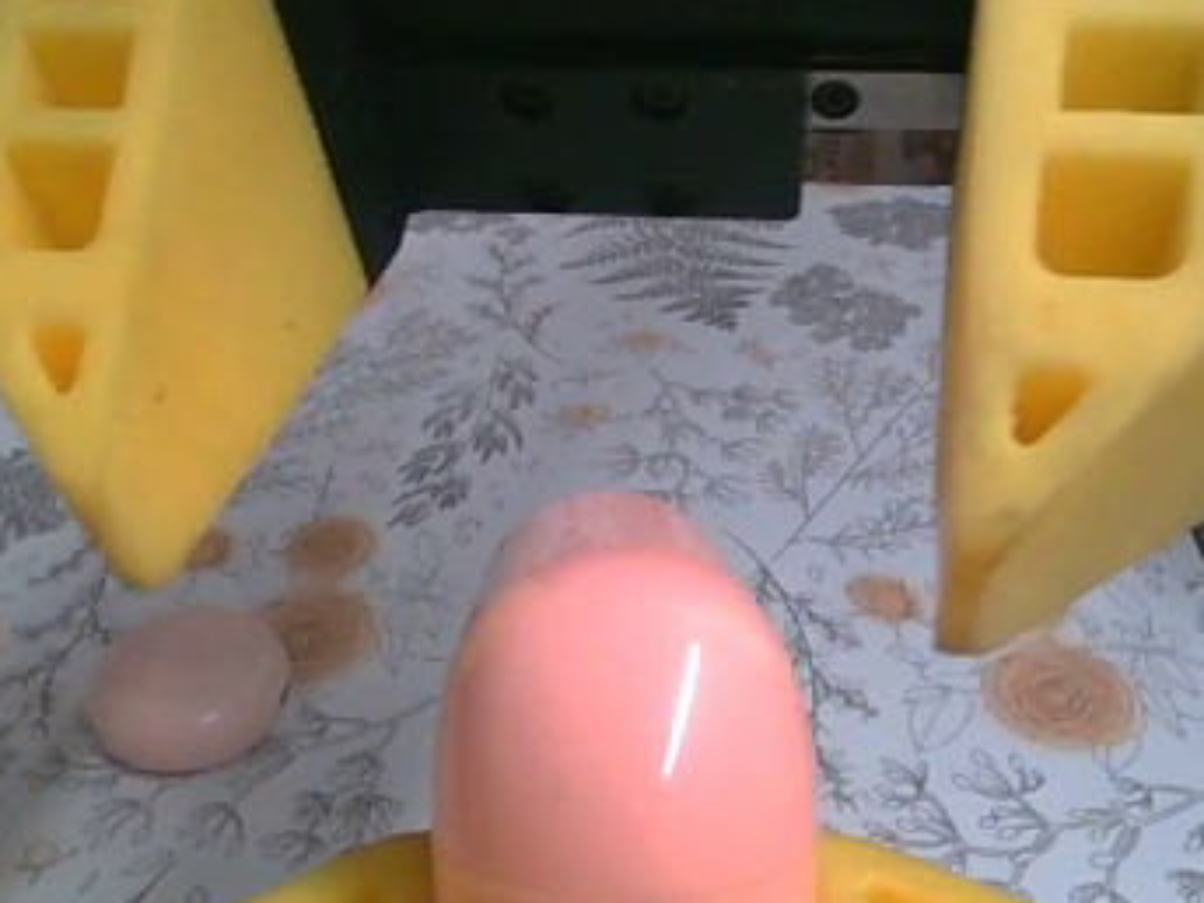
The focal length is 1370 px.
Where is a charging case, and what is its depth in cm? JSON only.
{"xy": [621, 866], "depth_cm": 6.6}
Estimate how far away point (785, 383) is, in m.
0.491
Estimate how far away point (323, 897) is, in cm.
7.9
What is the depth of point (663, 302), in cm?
54.7
